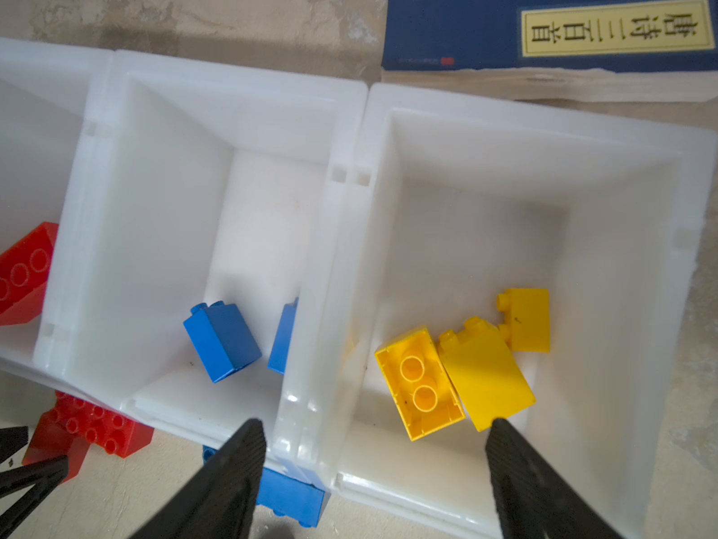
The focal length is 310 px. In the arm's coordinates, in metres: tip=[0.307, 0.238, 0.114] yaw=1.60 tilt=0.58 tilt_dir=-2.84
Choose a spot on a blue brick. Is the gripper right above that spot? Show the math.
Blue brick: pixel (226, 346)
Where the gripper would land: (397, 377)
Offset right in the picture ≈ -0.100 m
Offset up in the picture ≈ 0.015 m
Picture right, in the arm's axes = (cos(yaw), sin(yaw)) = (cos(1.60), sin(1.60)) = (-0.029, 1.000)
Picture up, in the arm's axes = (-sin(yaw), cos(yaw)) = (-1.000, -0.029)
Move = offset right × picture right + offset up × picture up = -0.100 × (-0.029, 1.000) + 0.015 × (-1.000, -0.029) = (-0.012, -0.100) m
Target = tip + move = (0.307, 0.238) + (-0.012, -0.100) = (0.295, 0.138) m
Length of the move = √((-0.012)² + (-0.100)²) = 0.101 m
Lined up (within 0.02 m)? 0.101 ≥ 0.02, so no
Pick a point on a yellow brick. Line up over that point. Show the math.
Yellow brick: pixel (491, 384)
Where the gripper would land: (397, 377)
Offset right in the picture ≈ 0.048 m
Offset up in the picture ≈ 0.001 m
Picture right, in the arm's axes = (cos(yaw), sin(yaw)) = (cos(1.60), sin(1.60)) = (-0.029, 1.000)
Picture up, in the arm's axes = (-sin(yaw), cos(yaw)) = (-1.000, -0.029)
Move = offset right × picture right + offset up × picture up = 0.048 × (-0.029, 1.000) + 0.001 × (-1.000, -0.029) = (-0.002, 0.048) m
Target = tip + move = (0.307, 0.238) + (-0.002, 0.048) = (0.305, 0.286) m
Length of the move = √((-0.002)² + 0.048²) = 0.048 m
Lined up before the move (within 0.02 m)? 0.048 ≥ 0.02, so no
